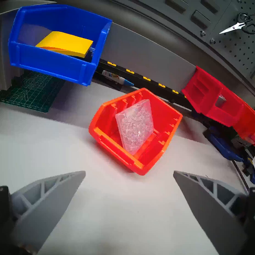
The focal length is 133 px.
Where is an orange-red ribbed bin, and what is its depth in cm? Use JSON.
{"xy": [109, 130], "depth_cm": 23.0}
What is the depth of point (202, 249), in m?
0.17
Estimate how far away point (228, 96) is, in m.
0.32
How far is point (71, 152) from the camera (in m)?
0.19
